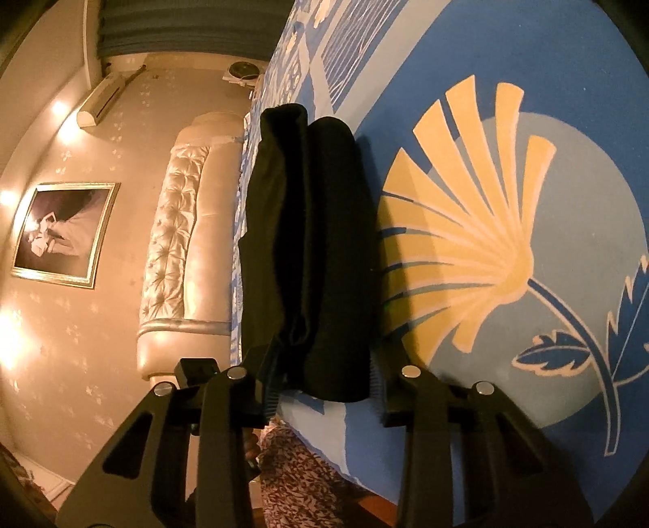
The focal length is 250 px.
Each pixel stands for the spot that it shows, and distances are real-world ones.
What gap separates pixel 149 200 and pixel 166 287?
0.825 meters

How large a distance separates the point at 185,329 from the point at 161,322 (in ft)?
0.524

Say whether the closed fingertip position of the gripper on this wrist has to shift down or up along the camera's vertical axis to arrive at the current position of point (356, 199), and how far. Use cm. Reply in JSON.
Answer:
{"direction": "up", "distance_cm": 7.0}

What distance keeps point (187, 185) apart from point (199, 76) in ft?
5.951

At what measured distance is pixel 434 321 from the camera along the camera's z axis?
0.321ft

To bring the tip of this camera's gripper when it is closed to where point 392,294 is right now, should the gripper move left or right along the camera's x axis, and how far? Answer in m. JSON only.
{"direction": "right", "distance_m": 0.033}

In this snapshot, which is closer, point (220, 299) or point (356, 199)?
point (356, 199)

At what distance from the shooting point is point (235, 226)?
4.317 feet

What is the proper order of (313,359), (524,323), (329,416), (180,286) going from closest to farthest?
(524,323) → (313,359) → (329,416) → (180,286)

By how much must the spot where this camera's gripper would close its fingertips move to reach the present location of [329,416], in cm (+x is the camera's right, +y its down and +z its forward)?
(0.2, 8.8, 4.7)

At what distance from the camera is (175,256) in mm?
1231

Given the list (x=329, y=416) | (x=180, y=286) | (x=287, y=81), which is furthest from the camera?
(x=180, y=286)

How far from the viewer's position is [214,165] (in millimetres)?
1444

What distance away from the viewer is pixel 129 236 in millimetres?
1375

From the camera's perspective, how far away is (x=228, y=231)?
4.332 feet

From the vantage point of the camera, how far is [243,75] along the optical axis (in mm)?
1959

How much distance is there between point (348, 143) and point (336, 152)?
0.045 feet

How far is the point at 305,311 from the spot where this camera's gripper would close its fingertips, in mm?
25

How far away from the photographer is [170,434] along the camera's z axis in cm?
4.8

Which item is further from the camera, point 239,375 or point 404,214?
point 404,214

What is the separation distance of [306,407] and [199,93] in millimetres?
2849

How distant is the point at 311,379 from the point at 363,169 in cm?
12.7

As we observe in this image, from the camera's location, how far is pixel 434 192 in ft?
0.331

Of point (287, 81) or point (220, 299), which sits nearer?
point (287, 81)

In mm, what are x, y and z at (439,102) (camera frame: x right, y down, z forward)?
(54, -77, 93)

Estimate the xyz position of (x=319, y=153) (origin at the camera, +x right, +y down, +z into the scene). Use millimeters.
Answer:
(-4, -61, 130)

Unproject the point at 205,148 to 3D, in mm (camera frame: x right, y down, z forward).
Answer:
(-857, -813, 1484)
